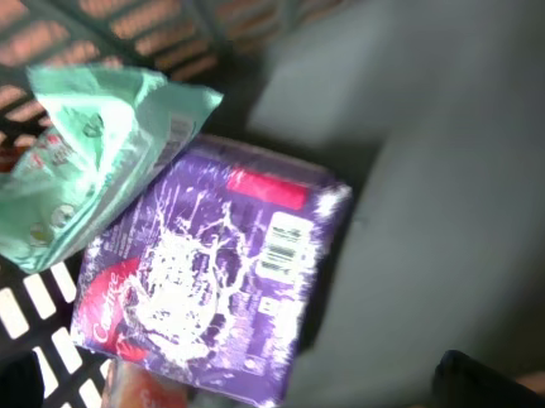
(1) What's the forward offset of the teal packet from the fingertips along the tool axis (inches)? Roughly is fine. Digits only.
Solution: 4
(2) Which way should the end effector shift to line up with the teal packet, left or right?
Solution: left
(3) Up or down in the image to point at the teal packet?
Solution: up
